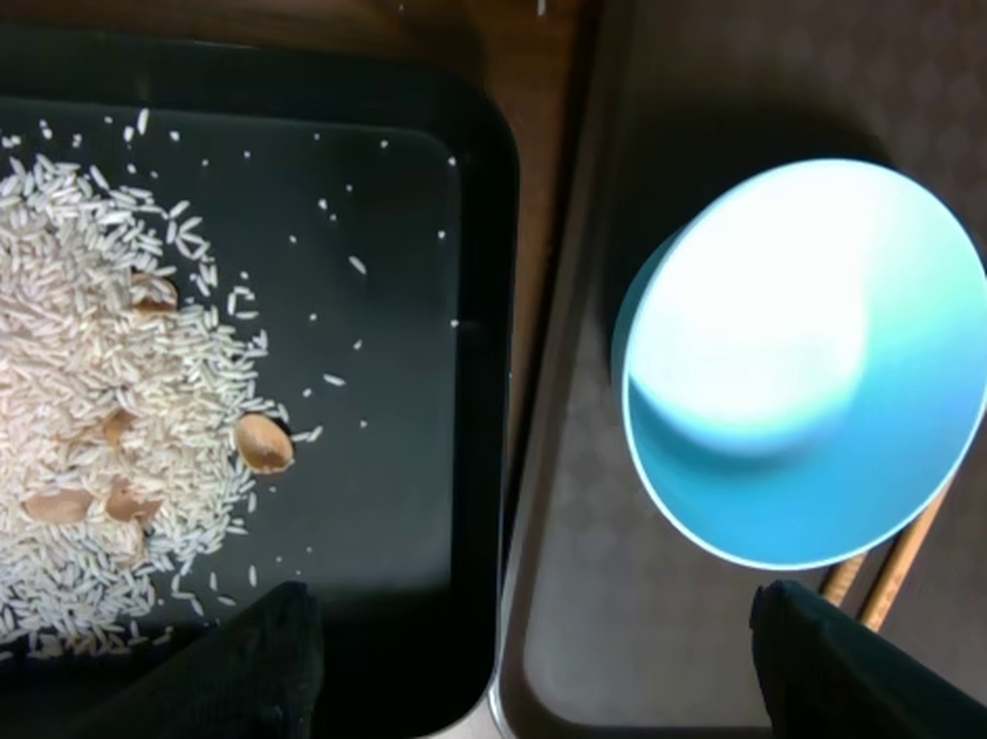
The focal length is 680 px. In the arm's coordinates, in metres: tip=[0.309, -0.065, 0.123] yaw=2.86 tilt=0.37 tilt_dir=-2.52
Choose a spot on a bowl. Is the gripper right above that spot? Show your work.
Bowl: pixel (804, 343)
Where the gripper would land: (437, 414)
Error right in the picture ≈ 0.129 m
Error up in the picture ≈ 0.023 m
Picture right, in the arm's axes = (cos(yaw), sin(yaw)) = (cos(2.86), sin(2.86)) = (-0.961, 0.278)
Picture up, in the arm's axes = (-sin(yaw), cos(yaw)) = (-0.278, -0.961)
Move = error right × picture right + error up × picture up = 0.129 × (-0.961, 0.278) + 0.023 × (-0.278, -0.961) = (-0.130, 0.014) m
Target = tip + move = (0.309, -0.065) + (-0.130, 0.014) = (0.179, -0.051) m
Distance to move = √((-0.130)² + 0.014²) = 0.131 m
Lined up (within 0.02 m)? 0.131 ≥ 0.02, so no
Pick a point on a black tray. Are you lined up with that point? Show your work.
Black tray: pixel (376, 520)
Where the gripper would land: (437, 414)
Error right in the picture ≈ -0.020 m
Error up in the picture ≈ -0.035 m
Picture right, in the arm's axes = (cos(yaw), sin(yaw)) = (cos(2.86), sin(2.86)) = (-0.961, 0.278)
Picture up, in the arm's axes = (-sin(yaw), cos(yaw)) = (-0.278, -0.961)
Move = error right × picture right + error up × picture up = -0.020 × (-0.961, 0.278) + (-0.035) × (-0.278, -0.961) = (0.029, 0.028) m
Target = tip + move = (0.309, -0.065) + (0.029, 0.028) = (0.338, -0.037) m
Distance to move = √(0.029² + 0.028²) = 0.040 m
Lined up (within 0.02 m)? 0.040 ≥ 0.02, so no
